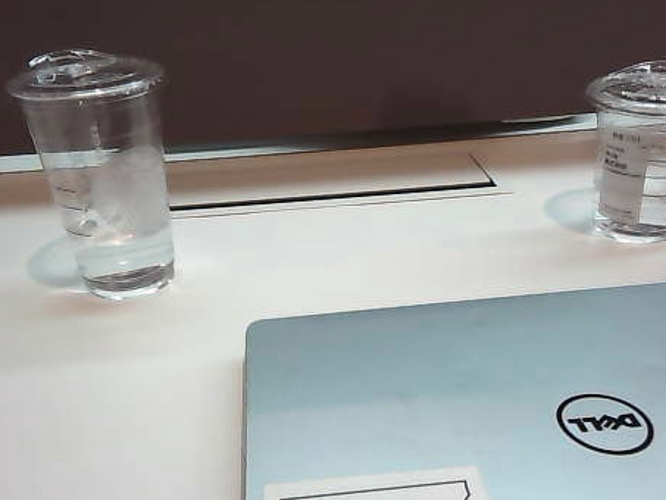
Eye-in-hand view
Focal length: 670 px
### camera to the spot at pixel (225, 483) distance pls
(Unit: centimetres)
About 30.5 centimetres from the camera.

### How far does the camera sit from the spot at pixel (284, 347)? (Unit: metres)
Close to 0.365 metres.

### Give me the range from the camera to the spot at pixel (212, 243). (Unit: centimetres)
Maybe 53.6 centimetres.

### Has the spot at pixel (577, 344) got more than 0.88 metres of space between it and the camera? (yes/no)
no

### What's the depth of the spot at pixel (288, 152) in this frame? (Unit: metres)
It's 0.724 metres away.

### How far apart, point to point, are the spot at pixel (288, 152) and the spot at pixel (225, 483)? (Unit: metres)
Just about 0.471 metres.

